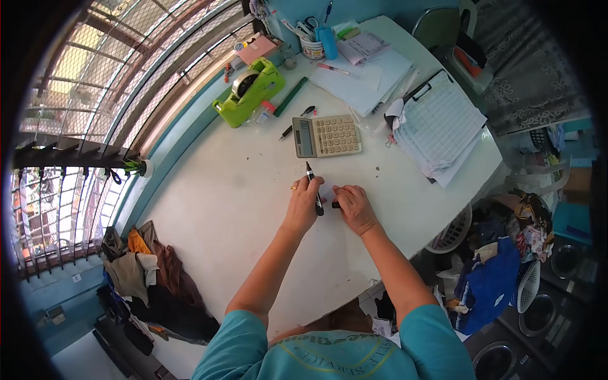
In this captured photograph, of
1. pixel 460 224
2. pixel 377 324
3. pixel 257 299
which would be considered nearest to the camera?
pixel 257 299

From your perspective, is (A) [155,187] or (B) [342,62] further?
(A) [155,187]

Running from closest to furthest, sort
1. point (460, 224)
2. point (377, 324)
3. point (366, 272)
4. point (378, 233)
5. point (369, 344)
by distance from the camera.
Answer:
point (369, 344), point (378, 233), point (366, 272), point (460, 224), point (377, 324)

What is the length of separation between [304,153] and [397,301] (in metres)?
0.40

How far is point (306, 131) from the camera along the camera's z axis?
1.566ft

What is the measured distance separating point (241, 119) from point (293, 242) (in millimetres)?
360

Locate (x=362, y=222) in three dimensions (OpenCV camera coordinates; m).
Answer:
(0.131, 0.042, 0.449)

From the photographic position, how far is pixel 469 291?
666 mm

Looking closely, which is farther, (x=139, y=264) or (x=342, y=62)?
(x=139, y=264)

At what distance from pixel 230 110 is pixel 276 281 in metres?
0.44

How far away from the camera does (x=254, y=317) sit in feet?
1.05

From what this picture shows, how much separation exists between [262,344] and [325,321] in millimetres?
455

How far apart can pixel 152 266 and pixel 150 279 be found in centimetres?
7.3

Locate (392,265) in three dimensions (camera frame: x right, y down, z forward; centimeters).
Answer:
(17.5, 12.5, 36.2)

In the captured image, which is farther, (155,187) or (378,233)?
(155,187)

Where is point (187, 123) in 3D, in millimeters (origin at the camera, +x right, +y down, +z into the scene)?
(-357, -243, 462)

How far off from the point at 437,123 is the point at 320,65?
0.39m

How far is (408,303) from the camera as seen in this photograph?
0.30 metres

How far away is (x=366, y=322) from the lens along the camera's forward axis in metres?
0.68

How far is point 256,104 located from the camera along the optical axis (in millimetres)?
466

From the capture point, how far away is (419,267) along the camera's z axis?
1168 mm

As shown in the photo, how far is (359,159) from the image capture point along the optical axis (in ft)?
1.60

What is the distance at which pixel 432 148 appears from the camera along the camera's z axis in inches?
17.70
